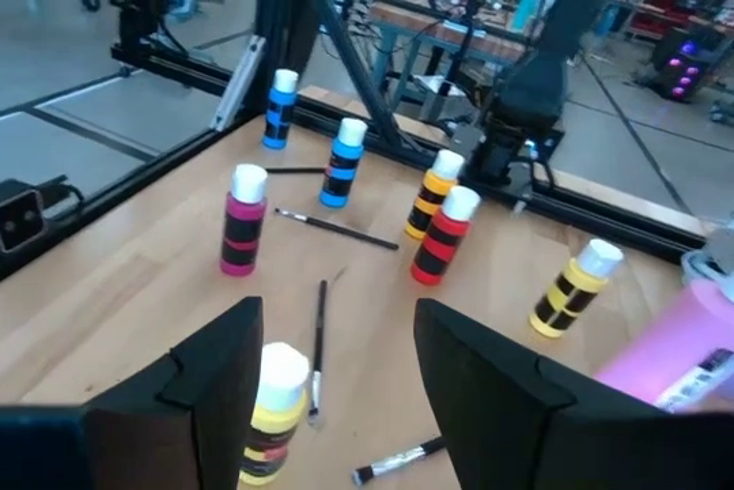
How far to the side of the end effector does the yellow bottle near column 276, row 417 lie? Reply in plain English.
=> Looks like 2.3 centimetres left.
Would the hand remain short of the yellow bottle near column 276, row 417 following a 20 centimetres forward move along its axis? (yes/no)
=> no
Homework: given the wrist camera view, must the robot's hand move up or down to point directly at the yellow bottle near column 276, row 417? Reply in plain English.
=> Down from the camera's view.
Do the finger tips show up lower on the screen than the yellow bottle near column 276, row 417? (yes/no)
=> No.
